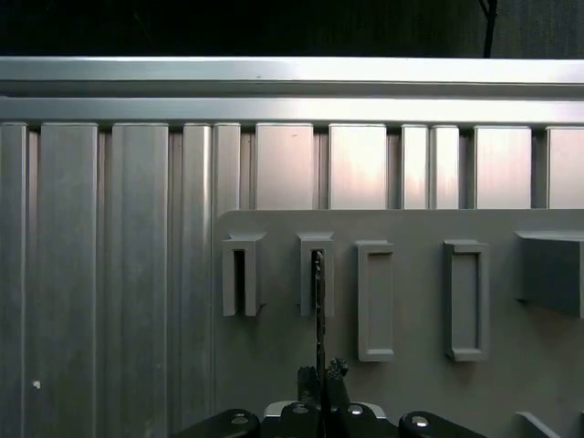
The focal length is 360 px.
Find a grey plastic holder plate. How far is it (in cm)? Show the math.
Position in the image: (426, 303)
Edges: (397, 211), (397, 418)
Size in pixels = 418 - 211 = 207 px
True size: about 11.0 cm
Distance from the camera = focal length * true size / size in pixels = 360 * 11.0 / 207 = 19.1 cm
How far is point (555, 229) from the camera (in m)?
0.19
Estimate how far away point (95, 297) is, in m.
0.20
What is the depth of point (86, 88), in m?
0.20
